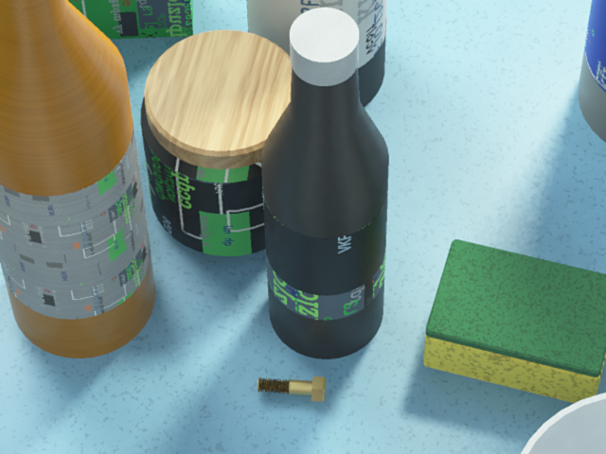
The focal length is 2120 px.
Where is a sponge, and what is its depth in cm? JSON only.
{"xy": [518, 323], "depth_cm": 105.8}
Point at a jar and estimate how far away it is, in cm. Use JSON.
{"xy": [213, 137], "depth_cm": 105.2}
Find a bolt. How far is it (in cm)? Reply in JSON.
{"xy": [295, 387], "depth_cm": 107.1}
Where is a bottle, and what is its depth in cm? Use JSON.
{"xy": [325, 198], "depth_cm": 97.1}
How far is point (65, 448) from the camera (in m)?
1.064
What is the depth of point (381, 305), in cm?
108.4
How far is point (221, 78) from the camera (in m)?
1.072
